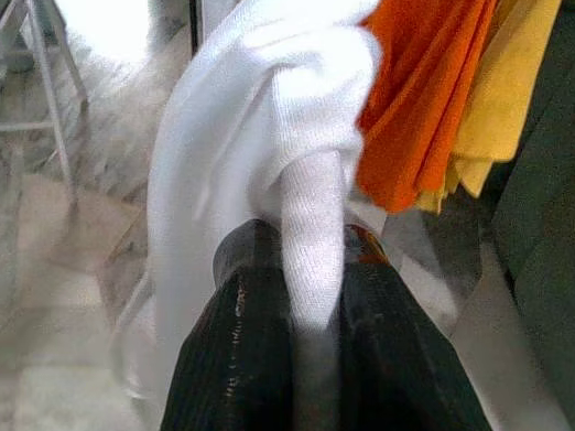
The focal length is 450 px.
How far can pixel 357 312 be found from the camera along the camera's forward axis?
63 mm

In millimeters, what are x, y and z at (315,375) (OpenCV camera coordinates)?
(4, 23, 65)

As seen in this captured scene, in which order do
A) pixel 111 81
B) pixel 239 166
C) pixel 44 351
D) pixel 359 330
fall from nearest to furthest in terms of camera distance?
pixel 359 330
pixel 239 166
pixel 44 351
pixel 111 81

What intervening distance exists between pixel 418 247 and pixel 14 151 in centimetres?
98.6

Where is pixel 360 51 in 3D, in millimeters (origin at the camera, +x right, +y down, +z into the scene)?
(12, -28, 76)

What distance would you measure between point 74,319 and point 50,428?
19.2 cm

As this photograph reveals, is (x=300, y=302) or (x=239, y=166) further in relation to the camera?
(x=239, y=166)

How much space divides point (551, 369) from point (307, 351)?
0.897 m

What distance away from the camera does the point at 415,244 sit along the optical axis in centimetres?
98.9

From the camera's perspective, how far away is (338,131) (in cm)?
7.3

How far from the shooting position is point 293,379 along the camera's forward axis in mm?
64

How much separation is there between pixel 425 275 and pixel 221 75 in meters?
0.919

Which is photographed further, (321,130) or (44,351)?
(44,351)

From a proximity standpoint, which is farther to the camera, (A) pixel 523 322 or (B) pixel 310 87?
(A) pixel 523 322

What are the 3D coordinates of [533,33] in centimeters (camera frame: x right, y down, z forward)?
(27.6, -20.4, 51.9)

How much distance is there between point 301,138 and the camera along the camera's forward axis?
2.82 inches

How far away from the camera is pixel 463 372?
0.060 metres

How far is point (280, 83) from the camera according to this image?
0.248ft

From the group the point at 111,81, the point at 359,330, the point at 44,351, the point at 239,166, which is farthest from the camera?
the point at 111,81

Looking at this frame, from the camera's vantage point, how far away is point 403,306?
0.063 m

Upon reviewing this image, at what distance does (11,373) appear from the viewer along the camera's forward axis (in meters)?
0.762

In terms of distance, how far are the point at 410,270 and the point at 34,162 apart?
0.907m

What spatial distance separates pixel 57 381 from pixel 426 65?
0.776m
